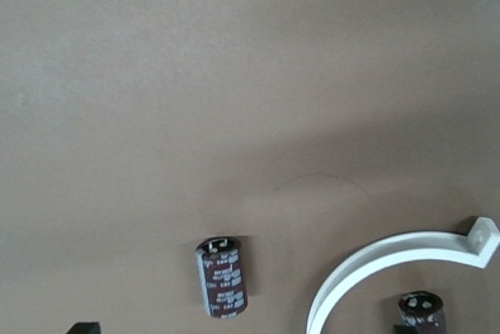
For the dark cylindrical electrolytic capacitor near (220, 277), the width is 27 mm.
